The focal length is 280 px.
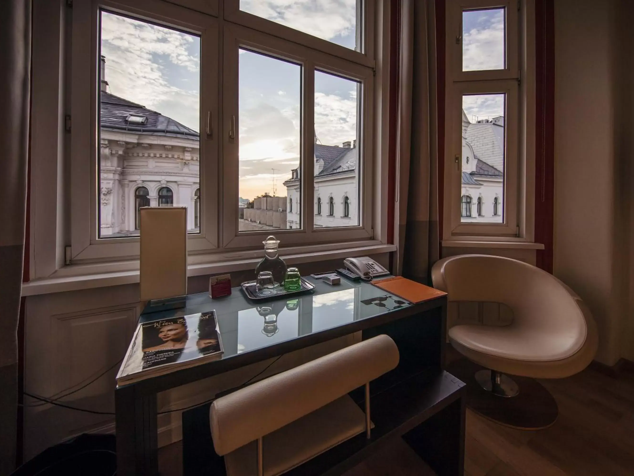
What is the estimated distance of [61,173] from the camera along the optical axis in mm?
1185

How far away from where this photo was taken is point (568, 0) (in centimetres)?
188

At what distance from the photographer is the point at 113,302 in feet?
3.94

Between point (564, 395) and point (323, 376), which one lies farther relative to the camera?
point (564, 395)

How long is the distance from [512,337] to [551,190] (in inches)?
48.6

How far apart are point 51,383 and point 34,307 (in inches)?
11.8

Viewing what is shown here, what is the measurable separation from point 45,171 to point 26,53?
0.39m

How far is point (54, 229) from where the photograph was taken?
1.14 m

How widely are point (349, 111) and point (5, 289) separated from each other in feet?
6.27

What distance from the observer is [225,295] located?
1204mm

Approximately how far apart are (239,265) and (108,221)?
612 millimetres

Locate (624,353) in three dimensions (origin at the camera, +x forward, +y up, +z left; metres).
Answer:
(1.81, -0.80, -2.13)

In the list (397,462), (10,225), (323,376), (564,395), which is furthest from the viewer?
(564,395)

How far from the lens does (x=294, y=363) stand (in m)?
1.58

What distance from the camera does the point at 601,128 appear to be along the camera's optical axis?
1726 mm

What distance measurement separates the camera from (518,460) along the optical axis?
119 cm

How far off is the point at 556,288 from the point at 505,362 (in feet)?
2.21

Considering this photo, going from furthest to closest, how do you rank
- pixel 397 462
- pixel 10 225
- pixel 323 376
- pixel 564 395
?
pixel 564 395, pixel 397 462, pixel 10 225, pixel 323 376

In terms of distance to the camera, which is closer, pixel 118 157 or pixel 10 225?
pixel 10 225

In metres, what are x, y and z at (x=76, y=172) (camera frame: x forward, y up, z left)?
(1.21, 0.27, 1.00)

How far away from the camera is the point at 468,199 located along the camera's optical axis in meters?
2.15

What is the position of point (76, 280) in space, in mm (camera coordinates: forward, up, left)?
(1116, -162, 917)

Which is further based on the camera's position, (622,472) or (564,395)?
(564,395)
